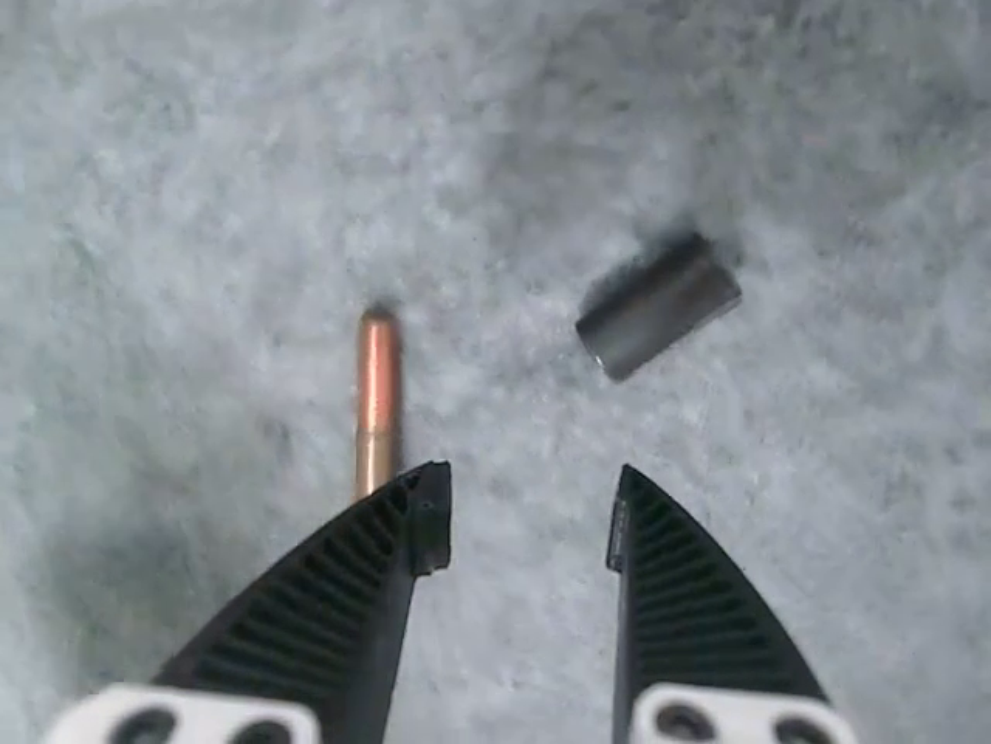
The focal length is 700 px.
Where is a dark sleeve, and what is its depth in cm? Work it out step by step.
Position in the image: (660, 306)
Edge pixels: (590, 352), (719, 264)
Apparent size = √((719 − 590)² + (352 − 264)²) = 156 px
Physical size ≈ 3.3 cm
Depth = focal length × physical size / apparent size = 700 × 3.3 / 156 = 14.8 cm
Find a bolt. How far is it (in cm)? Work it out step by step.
Position in the image: (375, 403)
Edge pixels: (358, 400), (401, 401)
Apparent size = √((401 − 358)² + (401 − 400)²) = 43 px
Physical size ≈ 1.1 cm
Depth = focal length × physical size / apparent size = 700 × 1.1 / 43 = 17.9 cm
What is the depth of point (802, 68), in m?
0.147
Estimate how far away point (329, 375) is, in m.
0.177
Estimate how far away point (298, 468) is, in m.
0.187
